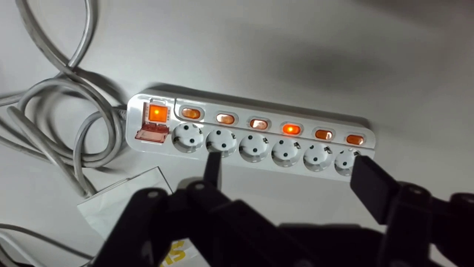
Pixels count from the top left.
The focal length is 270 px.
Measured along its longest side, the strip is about 313mm.
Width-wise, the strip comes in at 90mm.
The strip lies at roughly 336mm from the camera.
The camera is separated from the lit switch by 341mm.
